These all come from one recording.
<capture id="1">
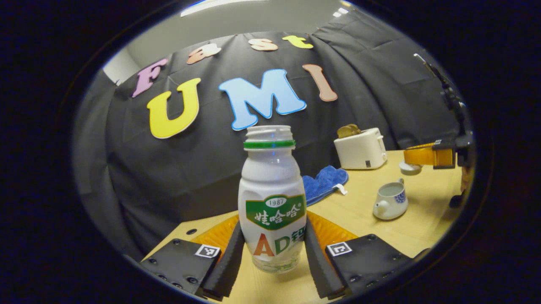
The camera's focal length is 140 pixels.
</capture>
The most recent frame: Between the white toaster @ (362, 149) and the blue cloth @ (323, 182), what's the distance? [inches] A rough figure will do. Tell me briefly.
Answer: Around 9 in.
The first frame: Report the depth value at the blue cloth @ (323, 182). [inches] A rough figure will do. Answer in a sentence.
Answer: The blue cloth @ (323, 182) sits about 17 in away.
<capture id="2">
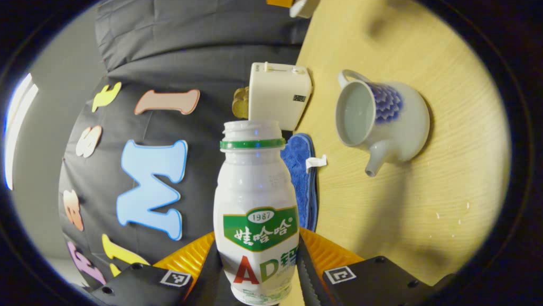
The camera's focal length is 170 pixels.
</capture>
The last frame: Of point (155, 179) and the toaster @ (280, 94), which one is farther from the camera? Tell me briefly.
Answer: Point (155, 179), I'd say.
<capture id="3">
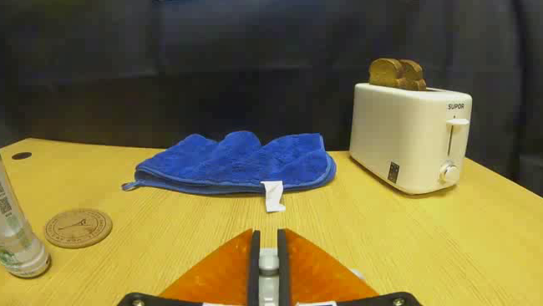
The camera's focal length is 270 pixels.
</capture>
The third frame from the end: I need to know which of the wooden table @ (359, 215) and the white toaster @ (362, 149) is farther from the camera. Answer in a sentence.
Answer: The white toaster is deeper.
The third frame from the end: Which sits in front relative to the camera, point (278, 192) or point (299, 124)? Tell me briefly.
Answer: Closer: point (278, 192)
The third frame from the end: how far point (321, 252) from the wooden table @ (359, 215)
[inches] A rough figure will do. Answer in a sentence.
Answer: It's about 10 in.
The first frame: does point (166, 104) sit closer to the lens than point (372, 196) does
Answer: no
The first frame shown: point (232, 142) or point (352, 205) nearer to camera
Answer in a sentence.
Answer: That's point (352, 205).
